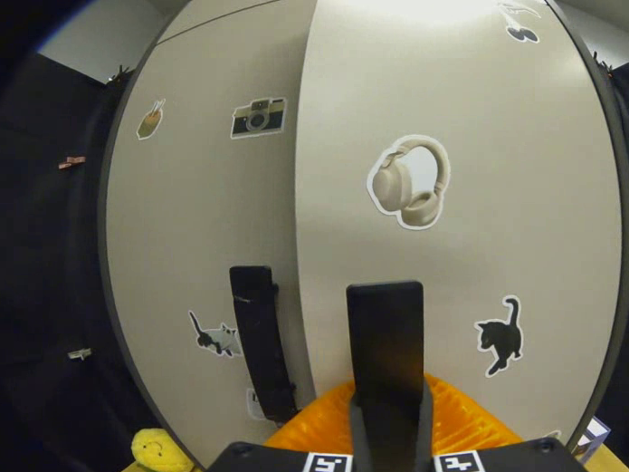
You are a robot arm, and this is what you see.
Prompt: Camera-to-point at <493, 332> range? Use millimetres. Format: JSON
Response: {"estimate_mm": 136}

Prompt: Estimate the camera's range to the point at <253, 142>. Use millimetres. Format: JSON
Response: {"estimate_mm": 218}

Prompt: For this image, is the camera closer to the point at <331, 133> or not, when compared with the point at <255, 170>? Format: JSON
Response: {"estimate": true}

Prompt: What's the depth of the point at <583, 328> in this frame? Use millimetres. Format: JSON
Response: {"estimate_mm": 124}

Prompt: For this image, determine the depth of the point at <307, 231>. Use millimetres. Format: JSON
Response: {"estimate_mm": 146}

